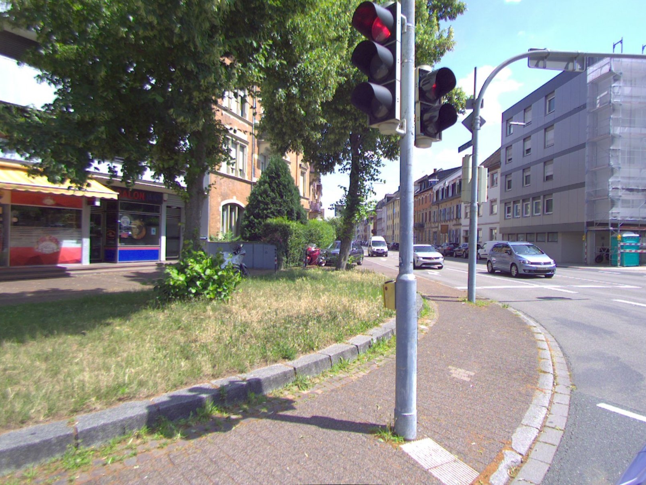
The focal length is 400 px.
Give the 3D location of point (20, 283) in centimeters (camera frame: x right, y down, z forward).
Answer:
(-910, 119, 1258)

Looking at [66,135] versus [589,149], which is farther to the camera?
[589,149]

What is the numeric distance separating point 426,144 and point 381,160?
11689mm

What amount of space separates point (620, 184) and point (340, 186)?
956 inches

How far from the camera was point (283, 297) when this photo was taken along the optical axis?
738cm

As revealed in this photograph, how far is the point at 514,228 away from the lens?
38164 millimetres

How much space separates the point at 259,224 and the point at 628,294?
51.3ft

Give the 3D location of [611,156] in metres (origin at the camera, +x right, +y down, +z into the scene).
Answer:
(18.95, -5.45, 25.35)

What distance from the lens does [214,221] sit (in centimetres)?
2066

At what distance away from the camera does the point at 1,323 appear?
560 cm

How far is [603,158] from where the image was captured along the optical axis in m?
26.9

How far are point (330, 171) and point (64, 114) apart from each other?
11.9m

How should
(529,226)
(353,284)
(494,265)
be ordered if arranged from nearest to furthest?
(353,284) → (494,265) → (529,226)

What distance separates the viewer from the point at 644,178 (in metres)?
25.4

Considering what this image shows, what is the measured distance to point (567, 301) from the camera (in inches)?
381

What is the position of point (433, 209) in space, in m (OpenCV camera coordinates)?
(18.85, -5.28, 67.08)

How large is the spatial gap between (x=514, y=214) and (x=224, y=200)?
29145mm

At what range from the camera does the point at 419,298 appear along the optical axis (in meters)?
8.34

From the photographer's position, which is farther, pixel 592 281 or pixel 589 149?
pixel 589 149

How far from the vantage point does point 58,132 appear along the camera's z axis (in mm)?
5513

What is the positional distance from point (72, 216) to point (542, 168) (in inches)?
1337

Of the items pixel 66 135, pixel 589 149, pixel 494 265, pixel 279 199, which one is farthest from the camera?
pixel 589 149

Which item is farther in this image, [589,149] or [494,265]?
[589,149]
